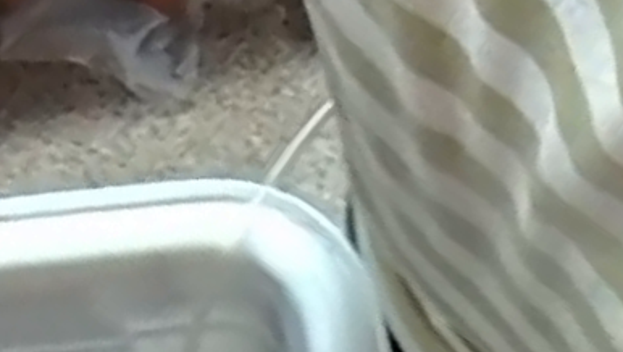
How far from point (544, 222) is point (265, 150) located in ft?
3.758

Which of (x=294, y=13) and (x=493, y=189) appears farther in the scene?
(x=294, y=13)

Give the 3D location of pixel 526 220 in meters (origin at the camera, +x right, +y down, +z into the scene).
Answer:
(0.057, 0.012, 0.277)

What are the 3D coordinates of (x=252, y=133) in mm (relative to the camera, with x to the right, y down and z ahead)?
(-79, -57, 1419)

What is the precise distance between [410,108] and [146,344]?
0.459m

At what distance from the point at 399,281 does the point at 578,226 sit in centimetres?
20.9

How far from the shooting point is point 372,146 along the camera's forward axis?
337 mm

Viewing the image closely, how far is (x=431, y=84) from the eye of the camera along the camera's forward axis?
0.277 metres

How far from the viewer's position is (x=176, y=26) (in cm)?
145.2

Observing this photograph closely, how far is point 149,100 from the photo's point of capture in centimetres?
146.3

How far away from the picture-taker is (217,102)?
4.790ft

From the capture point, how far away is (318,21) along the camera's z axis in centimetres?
30.4

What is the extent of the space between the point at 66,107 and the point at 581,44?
4.242ft

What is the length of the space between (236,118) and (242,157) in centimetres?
7.6

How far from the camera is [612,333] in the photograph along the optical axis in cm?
27.3

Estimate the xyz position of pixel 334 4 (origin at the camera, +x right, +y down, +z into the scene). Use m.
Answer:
(0.006, -0.046, 0.287)

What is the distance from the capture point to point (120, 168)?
4.728ft

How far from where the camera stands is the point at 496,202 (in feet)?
0.958
